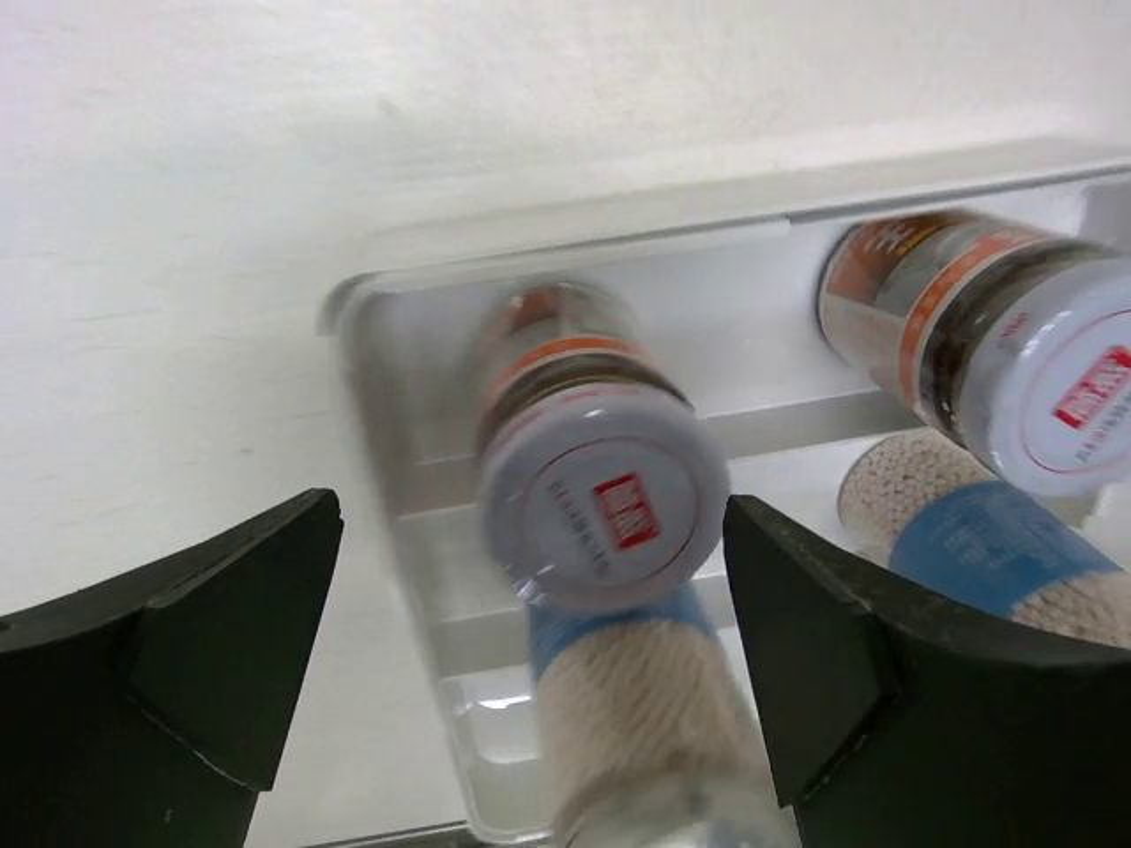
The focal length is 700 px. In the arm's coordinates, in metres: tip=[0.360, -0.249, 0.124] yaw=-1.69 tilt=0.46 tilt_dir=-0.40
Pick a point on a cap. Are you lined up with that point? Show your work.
Cap: pixel (603, 481)
Going straight down, the gripper lands at: (523, 490)
Offset right in the picture ≈ 0.018 m
Offset up in the picture ≈ 0.001 m
Picture right, in the arm's axes = (cos(yaw), sin(yaw)) = (cos(-1.69), sin(-1.69)) = (-0.119, -0.993)
Picture up, in the arm's axes = (-sin(yaw), cos(yaw)) = (0.993, -0.119)
Move = offset right * picture right + offset up * picture up = 0.018 * (-0.119, -0.993) + 0.001 * (0.993, -0.119) = (-0.001, -0.018) m
Goal = tip + move = (0.360, -0.249) + (-0.001, -0.018) = (0.359, -0.267) m
Length of the move = sqrt((-0.001)^2 + (-0.018)^2) = 0.018 m
Lined up (within 0.02 m)? 0.018 < 0.02, so yes
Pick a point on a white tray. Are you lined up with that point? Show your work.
White tray: pixel (716, 264)
Going straight down, the gripper lands at: (523, 490)
Offset right in the picture ≈ 0.076 m
Offset up in the picture ≈ 0.028 m
Picture right, in the arm's axes = (cos(yaw), sin(yaw)) = (cos(-1.69), sin(-1.69)) = (-0.119, -0.993)
Picture up, in the arm's axes = (-sin(yaw), cos(yaw)) = (0.993, -0.119)
Move = offset right * picture right + offset up * picture up = 0.076 * (-0.119, -0.993) + 0.028 * (0.993, -0.119) = (0.019, -0.079) m
Goal = tip + move = (0.360, -0.249) + (0.019, -0.079) = (0.379, -0.328) m
Length of the move = sqrt(0.019^2 + (-0.079)^2) = 0.081 m
Lined up (within 0.02 m)? 0.081 >= 0.02, so no
